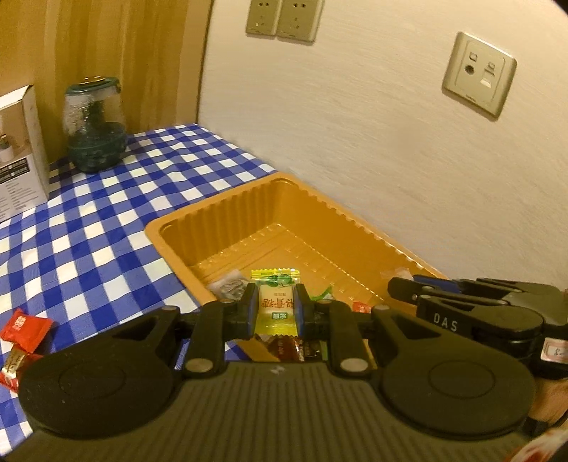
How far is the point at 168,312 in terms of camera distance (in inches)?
3.43

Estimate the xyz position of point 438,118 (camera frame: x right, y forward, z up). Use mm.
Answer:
(213, 279, 137)

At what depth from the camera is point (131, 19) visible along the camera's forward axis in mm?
354

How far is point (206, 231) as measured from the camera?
297 mm

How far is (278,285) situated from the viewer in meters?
0.157

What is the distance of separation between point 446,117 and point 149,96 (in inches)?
22.83

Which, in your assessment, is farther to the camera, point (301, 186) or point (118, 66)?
point (118, 66)

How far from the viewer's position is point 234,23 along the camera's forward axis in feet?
1.454

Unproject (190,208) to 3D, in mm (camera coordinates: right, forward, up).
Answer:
(-92, 279, 17)

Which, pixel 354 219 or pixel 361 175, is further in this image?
pixel 361 175

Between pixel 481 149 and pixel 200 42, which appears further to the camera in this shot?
pixel 200 42

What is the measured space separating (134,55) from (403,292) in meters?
0.615

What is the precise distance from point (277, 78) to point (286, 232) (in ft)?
0.935

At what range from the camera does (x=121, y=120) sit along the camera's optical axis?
0.396 metres

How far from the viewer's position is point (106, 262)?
0.898ft

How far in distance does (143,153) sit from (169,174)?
0.105m

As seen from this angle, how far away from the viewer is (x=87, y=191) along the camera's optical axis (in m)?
0.362
